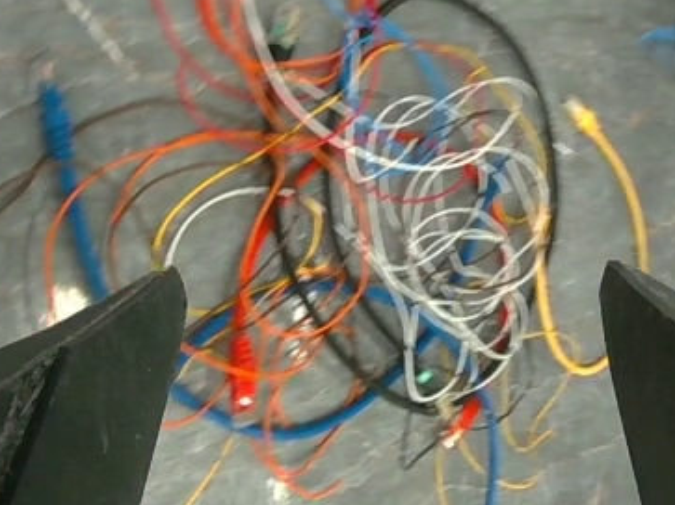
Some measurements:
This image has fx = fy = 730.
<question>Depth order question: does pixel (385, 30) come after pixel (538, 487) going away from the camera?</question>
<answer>No.</answer>
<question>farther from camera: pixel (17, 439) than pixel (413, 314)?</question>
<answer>No.</answer>
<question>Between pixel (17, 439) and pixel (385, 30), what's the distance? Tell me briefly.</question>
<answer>Pixel (17, 439) and pixel (385, 30) sit about 38.8 centimetres from each other.</answer>
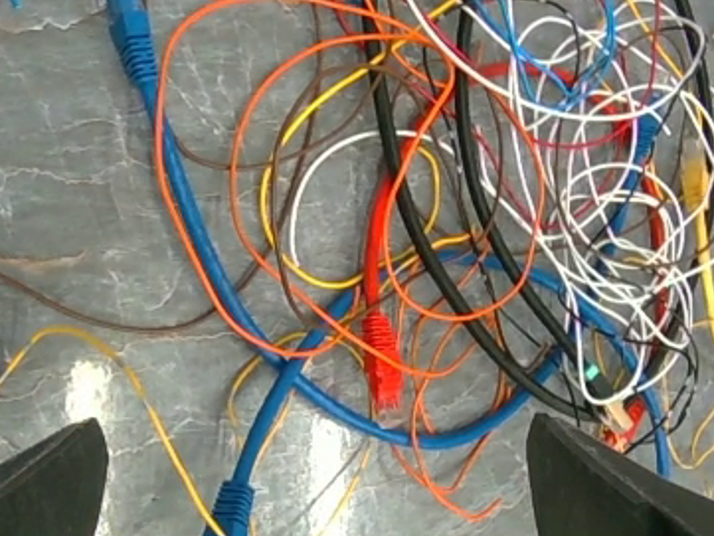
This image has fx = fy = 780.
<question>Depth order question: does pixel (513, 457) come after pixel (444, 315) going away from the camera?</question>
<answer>Yes.</answer>
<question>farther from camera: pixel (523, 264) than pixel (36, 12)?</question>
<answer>Yes.</answer>
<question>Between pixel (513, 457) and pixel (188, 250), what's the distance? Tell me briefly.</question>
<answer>Pixel (513, 457) and pixel (188, 250) sit about 20.1 centimetres from each other.</answer>
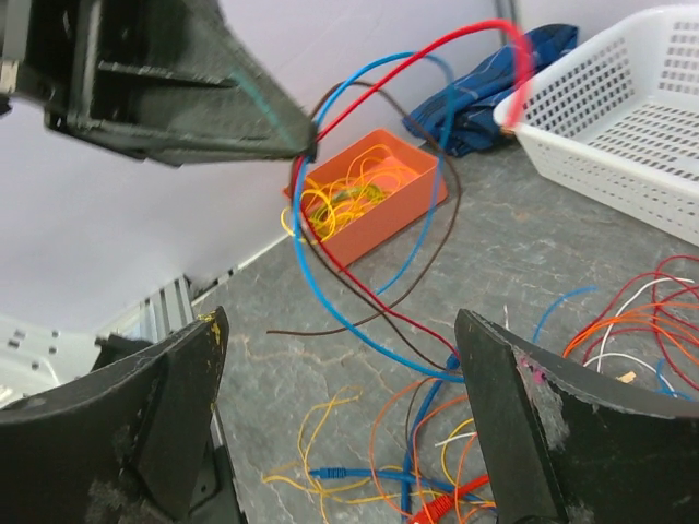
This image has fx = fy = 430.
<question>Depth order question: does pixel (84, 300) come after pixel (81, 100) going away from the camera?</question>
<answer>Yes.</answer>
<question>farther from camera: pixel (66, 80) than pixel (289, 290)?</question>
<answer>No.</answer>
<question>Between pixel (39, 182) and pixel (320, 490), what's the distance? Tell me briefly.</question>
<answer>Pixel (39, 182) and pixel (320, 490) sit about 55.9 centimetres from each other.</answer>
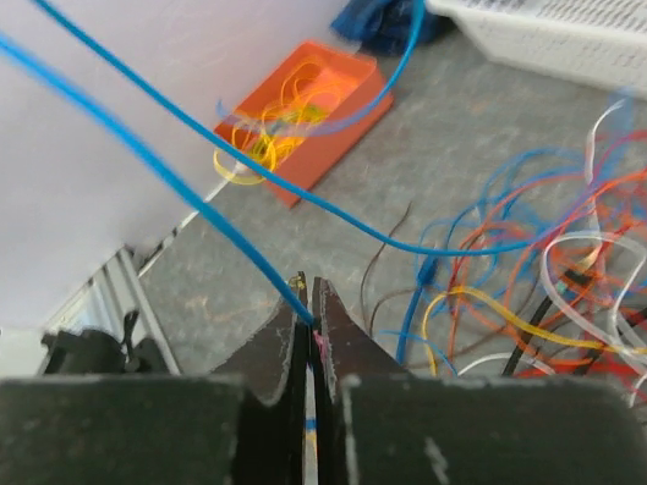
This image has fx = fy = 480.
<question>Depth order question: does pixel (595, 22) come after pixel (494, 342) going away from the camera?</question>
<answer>Yes.</answer>
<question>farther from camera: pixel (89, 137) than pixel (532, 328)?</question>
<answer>Yes.</answer>
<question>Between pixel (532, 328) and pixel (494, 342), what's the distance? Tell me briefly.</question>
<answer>Pixel (532, 328) and pixel (494, 342) sit about 3.1 centimetres from each other.</answer>
